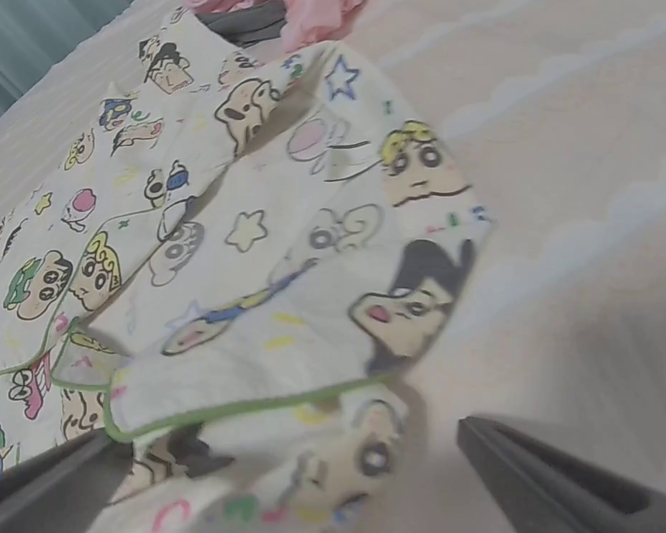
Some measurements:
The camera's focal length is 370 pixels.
From the camera, the spot at pixel (452, 19) is more distant than the spot at pixel (602, 171) by 83 mm.
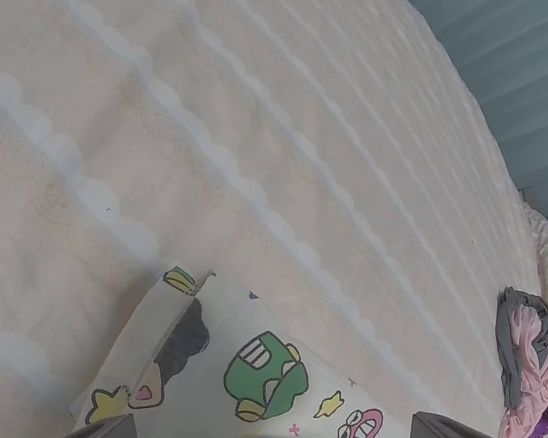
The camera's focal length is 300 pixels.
From the camera, the spot at pixel (333, 11) is more distant than the spot at pixel (50, 104) by 263 mm.
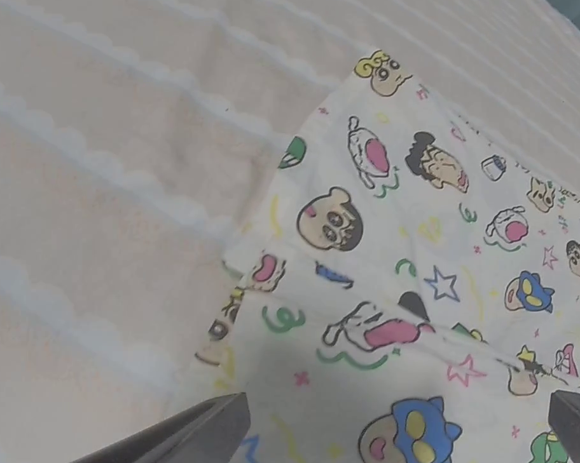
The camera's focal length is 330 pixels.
From the camera, the spot at pixel (420, 181) is more distant than the spot at pixel (383, 382) by 84 mm.
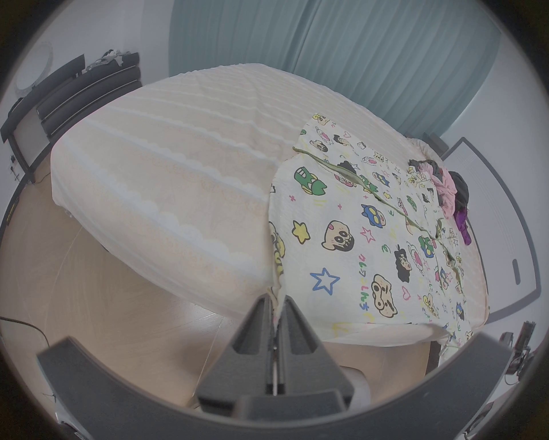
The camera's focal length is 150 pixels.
From the camera, the spot at pixel (234, 97) is more distant than the spot at pixel (394, 250) by 153 mm.
